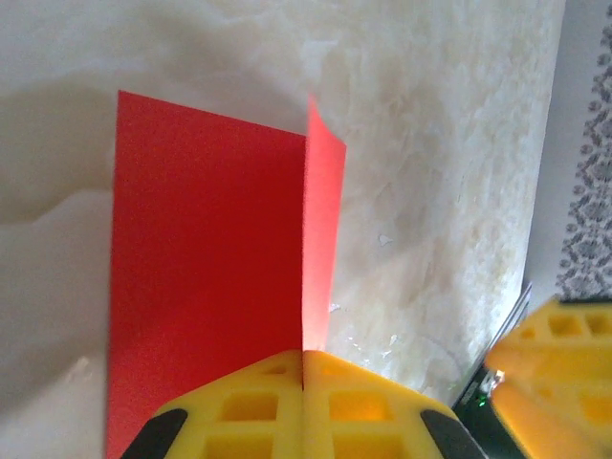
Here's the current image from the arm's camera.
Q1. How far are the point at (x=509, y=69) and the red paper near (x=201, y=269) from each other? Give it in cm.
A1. 33.9

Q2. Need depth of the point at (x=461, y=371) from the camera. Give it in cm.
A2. 38.4

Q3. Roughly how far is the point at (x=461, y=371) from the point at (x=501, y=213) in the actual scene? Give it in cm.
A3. 17.0

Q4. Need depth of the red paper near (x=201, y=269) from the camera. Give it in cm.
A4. 11.2

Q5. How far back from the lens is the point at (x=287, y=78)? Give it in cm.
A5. 12.9

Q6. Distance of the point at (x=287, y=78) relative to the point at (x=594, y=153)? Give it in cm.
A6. 58.6

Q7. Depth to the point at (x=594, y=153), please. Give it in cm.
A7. 53.0

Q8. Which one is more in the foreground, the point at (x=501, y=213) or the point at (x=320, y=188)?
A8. point at (x=320, y=188)

